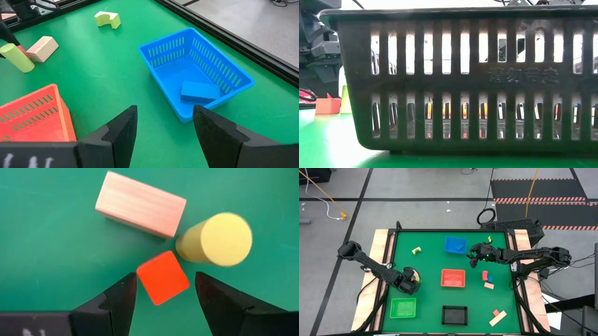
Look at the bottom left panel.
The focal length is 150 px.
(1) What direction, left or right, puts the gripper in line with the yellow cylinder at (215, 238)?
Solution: right
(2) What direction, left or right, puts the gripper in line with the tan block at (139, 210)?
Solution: left
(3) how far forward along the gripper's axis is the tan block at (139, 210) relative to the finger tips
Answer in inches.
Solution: 0.4
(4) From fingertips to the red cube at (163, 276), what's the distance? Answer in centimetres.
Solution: 1.3
